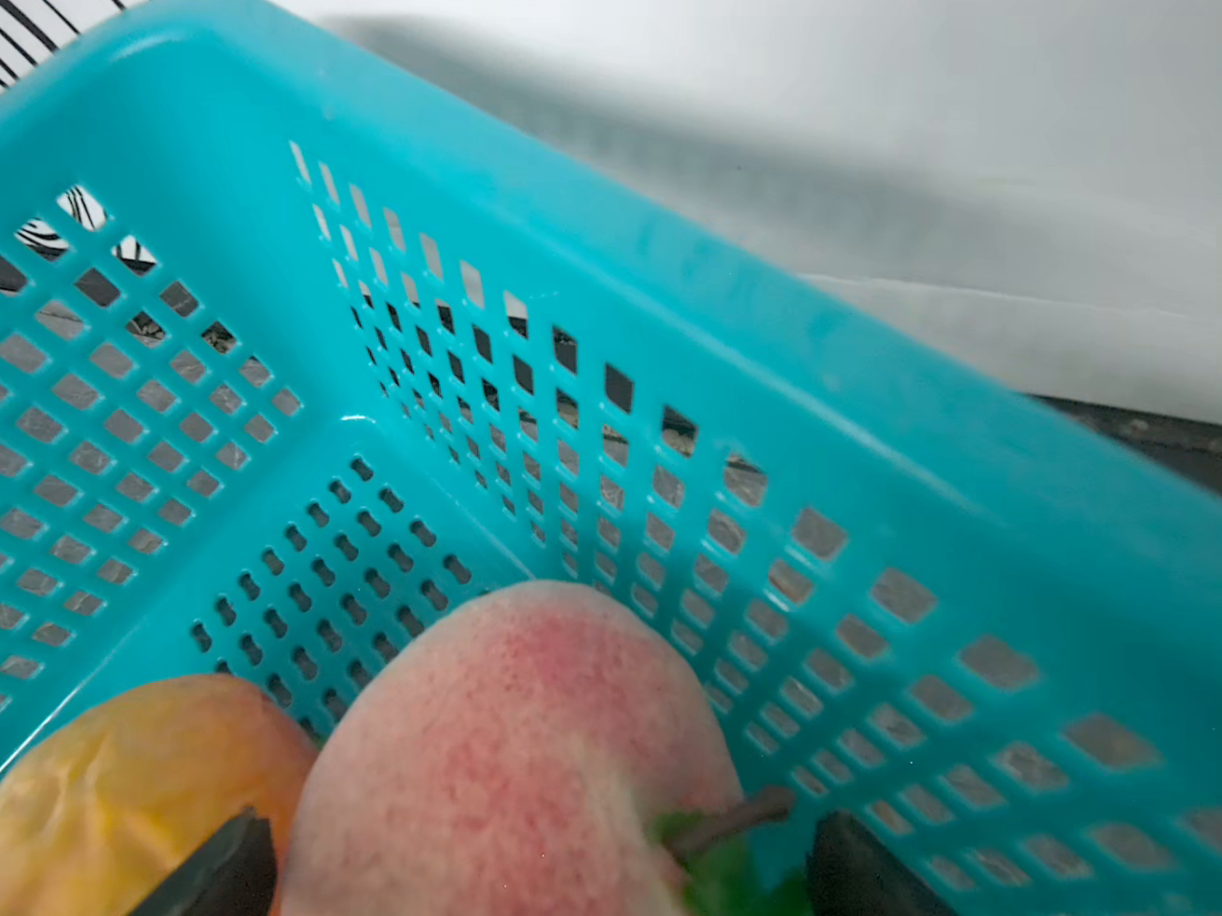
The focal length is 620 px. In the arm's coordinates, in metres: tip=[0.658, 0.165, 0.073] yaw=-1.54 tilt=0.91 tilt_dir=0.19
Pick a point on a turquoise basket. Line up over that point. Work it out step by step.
Turquoise basket: at (28, 482)
Where the gripper would land: (544, 779)
Error right in the image: about -0.130 m
Error up in the image: about 0.057 m
Image right, in the arm's axes = (cos(yaw), sin(yaw)) = (cos(-1.54), sin(-1.54)) = (0.031, -1.000)
Image up, in the arm's axes = (-sin(yaw), cos(yaw)) = (1.000, 0.031)
Move = error right * image right + error up * image up = -0.130 * (0.031, -1.000) + 0.057 * (1.000, 0.031) = (0.053, 0.132) m
New position = tip + move = (0.658, 0.165) + (0.053, 0.132) = (0.711, 0.297) m
Distance to move = sqrt(0.053^2 + 0.132^2) = 0.142 m
Lined up before moving (within 0.02 m)? 0.142 >= 0.02, so no
